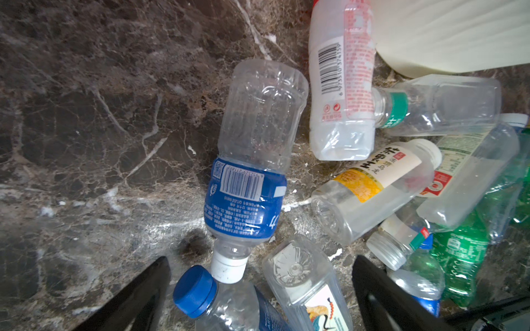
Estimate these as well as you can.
The lateral correction needed for the crane-label bottle at pixel 304,283 is to the right.
For the TCP to aim directly at the blue-label bottle at pixel 246,197, the required in-plane correction is 0.009 m to the left and 0.010 m up.
The Euclidean distance from the gripper fingertips to the blue-capped bottle at pixel 195,291 is 0.083 m.
In the end effector frame, the vertical misalignment between the approach axis and the crane-label bottle at pixel 304,283 is 0.075 m down.
